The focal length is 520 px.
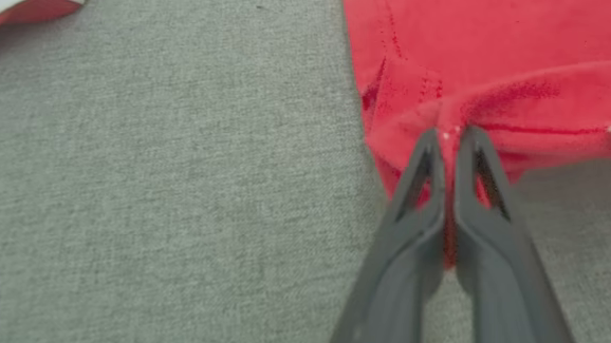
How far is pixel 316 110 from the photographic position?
177mm

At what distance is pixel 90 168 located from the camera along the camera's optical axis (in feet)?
0.581

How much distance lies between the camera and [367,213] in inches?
6.00

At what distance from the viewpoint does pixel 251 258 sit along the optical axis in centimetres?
15.2

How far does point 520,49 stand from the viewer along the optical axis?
176 mm

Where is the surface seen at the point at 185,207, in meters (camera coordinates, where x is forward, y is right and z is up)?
(0.164, -0.033, -0.009)

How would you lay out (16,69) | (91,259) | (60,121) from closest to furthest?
(91,259)
(60,121)
(16,69)

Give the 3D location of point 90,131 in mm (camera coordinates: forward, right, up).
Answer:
(186, -67, 14)

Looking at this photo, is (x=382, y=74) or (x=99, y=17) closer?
(x=382, y=74)

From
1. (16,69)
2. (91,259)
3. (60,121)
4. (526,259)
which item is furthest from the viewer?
(16,69)

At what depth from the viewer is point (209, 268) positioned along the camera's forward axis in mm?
152

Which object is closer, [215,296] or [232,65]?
[215,296]

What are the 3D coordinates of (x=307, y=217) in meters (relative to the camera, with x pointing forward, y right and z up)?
(0.155, 0.001, -0.013)

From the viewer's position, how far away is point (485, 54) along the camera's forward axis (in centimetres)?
17.7

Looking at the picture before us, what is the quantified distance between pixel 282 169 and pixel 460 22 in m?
0.089

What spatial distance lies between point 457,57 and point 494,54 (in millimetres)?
14

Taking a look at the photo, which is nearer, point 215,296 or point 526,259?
point 526,259

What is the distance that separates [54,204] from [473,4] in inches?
6.20

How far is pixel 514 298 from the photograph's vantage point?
6.4cm

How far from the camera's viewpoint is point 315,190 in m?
0.159

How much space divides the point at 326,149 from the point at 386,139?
25 mm

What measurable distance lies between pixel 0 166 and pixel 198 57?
0.068 m

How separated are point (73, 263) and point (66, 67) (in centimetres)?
8.3
